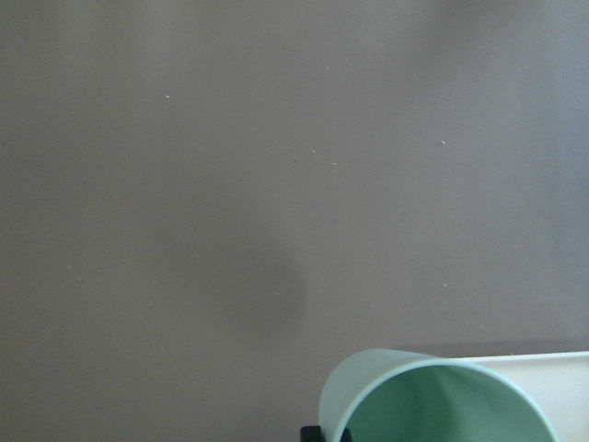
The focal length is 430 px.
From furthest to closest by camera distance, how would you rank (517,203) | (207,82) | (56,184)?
(517,203) → (207,82) → (56,184)

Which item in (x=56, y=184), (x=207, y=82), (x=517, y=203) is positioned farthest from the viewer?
(x=517, y=203)

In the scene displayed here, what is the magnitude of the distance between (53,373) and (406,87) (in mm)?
314

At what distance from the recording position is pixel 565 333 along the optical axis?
32.2 cm

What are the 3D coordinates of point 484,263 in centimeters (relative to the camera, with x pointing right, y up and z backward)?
(14.2, -3.0, -32.0)

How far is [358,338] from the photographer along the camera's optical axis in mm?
299

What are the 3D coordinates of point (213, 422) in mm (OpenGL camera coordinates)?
(-52, -129, -277)

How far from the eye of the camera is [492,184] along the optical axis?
33.0cm

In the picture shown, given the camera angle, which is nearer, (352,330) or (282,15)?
(352,330)

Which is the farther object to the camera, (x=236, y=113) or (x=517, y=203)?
(x=517, y=203)

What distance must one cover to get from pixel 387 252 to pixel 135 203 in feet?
0.587

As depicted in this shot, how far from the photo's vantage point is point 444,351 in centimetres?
30.6

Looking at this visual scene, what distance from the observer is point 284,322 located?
29.2cm

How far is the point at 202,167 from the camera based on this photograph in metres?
0.298

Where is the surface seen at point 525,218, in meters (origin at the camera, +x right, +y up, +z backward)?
(0.177, 0.004, -0.330)

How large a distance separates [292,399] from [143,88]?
0.236m

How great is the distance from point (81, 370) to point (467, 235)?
0.925 ft

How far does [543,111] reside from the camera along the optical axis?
345 mm

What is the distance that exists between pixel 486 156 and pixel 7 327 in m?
0.354

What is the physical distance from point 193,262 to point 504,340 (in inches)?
9.12

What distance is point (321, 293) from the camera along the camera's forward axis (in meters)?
0.298

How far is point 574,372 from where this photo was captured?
0.317 meters
